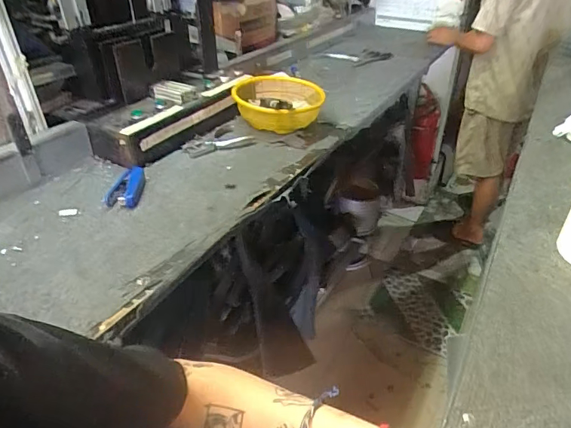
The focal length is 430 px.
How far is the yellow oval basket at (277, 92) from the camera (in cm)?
110.0
